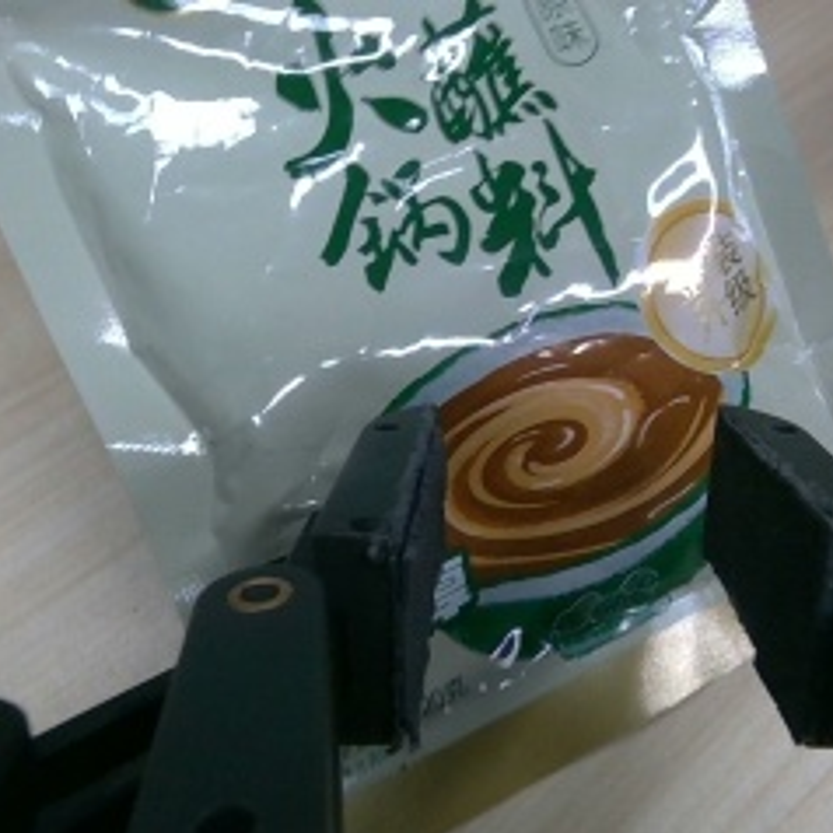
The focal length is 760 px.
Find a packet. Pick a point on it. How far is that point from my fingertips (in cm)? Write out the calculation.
Where the fingertips would meet: at (576, 470), depth ~ 11.4 cm
Packet: at (365, 208), depth ~ 12.1 cm
Ahead = object depth - fingertip depth = 12.1 - 11.4 = 0.7 cm
Right of the fingertips ~ -3.3 cm
Down from the fingertips ~ -4.1 cm
Total distance = sqrt(ahead**2 + right**2 + down**2) = sqrt(0.7**2 + (-3.3)**2 + (-4.1)**2) = 5.3 cm
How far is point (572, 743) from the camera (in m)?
0.129
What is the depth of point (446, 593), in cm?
12.2
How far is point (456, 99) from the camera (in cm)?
12.4
